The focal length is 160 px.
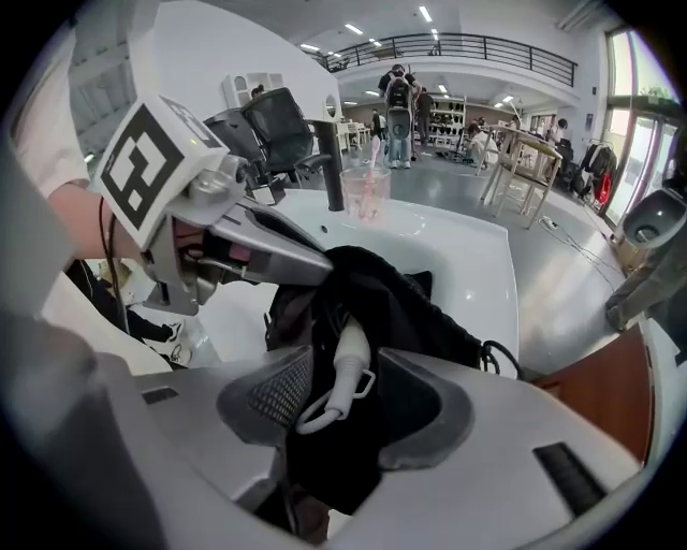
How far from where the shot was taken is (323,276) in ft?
0.437

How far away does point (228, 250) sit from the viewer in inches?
3.71

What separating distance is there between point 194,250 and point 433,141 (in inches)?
198.28

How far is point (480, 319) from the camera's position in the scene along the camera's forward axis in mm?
143

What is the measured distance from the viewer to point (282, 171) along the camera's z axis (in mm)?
1182

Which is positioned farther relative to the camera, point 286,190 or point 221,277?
point 286,190

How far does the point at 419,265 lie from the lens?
10.07 inches

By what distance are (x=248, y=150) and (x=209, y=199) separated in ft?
5.188

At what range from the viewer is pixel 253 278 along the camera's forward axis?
108mm

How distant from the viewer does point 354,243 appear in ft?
1.046

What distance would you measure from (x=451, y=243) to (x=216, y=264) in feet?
0.957

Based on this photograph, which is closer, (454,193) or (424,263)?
(424,263)

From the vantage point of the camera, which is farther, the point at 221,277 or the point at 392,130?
the point at 392,130

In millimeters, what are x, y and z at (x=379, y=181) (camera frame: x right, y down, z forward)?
(54, -141, 238)

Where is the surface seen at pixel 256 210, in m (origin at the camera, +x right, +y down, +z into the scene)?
(-0.078, -0.052, 0.127)

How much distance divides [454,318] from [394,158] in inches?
106.32

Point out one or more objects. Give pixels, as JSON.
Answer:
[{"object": "white plastic hair dryer", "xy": [346, 360]}]

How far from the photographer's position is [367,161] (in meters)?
2.628
